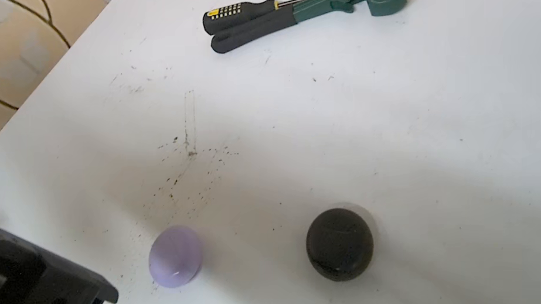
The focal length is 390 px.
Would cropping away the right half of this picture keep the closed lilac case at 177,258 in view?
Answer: Yes
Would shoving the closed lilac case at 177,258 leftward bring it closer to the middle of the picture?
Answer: No
